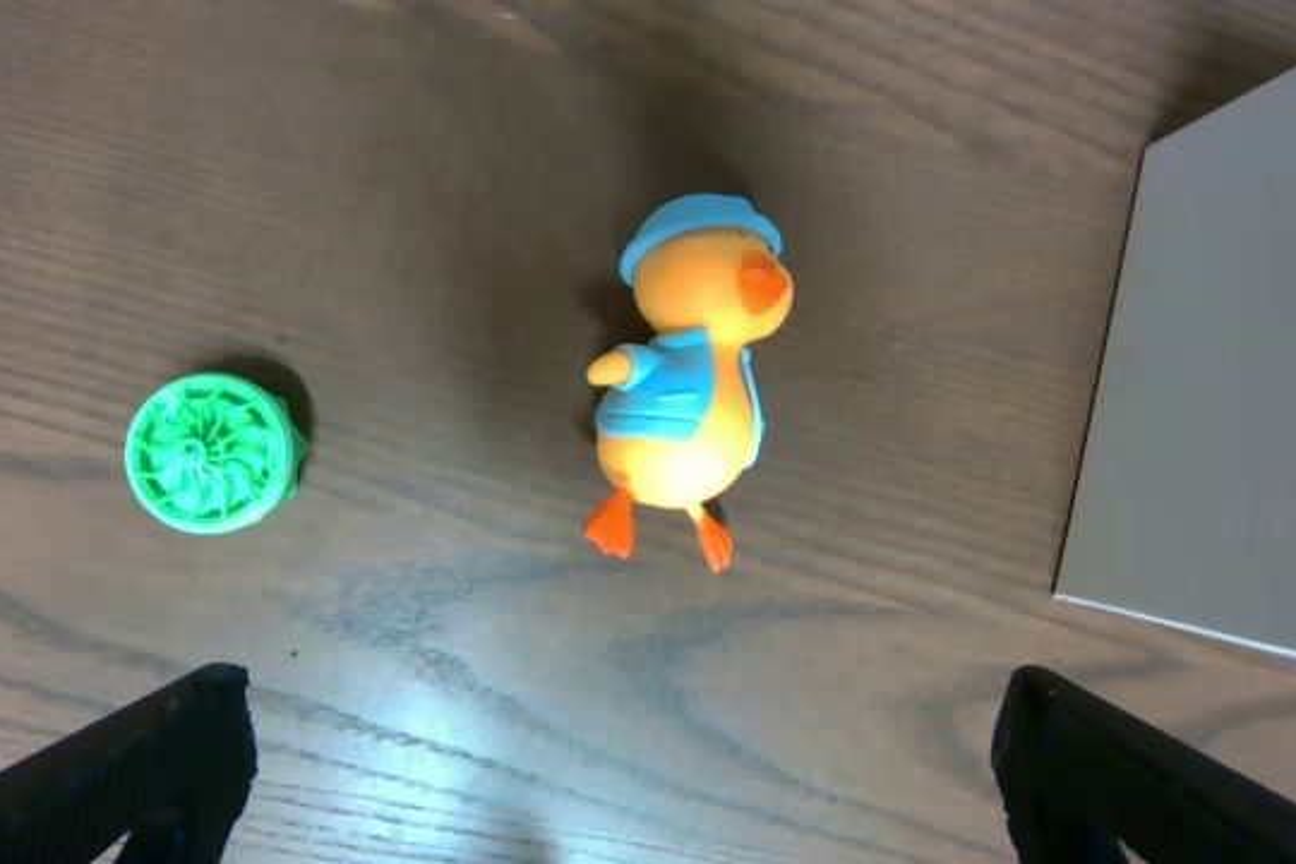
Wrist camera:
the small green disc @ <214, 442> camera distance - 24.9 centimeters
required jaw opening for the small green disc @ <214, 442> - 5.3 centimeters
